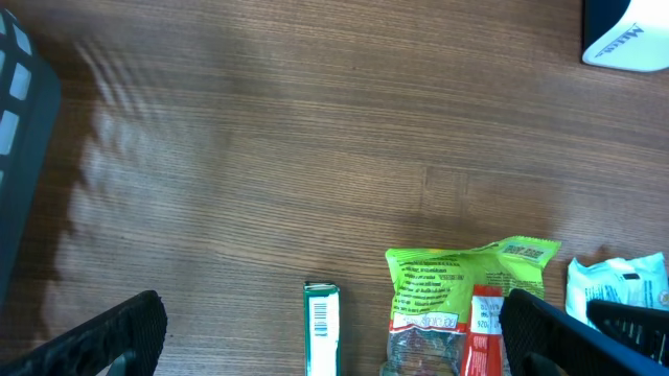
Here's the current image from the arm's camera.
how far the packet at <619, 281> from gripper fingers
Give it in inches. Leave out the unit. 10.9
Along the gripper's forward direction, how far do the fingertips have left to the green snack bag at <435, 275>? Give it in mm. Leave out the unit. 118
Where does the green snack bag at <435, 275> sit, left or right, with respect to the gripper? right
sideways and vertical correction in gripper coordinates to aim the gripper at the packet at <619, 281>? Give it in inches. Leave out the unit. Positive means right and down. (8.7, 4.2)
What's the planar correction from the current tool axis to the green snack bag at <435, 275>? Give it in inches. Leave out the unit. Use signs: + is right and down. (2.8, 3.5)
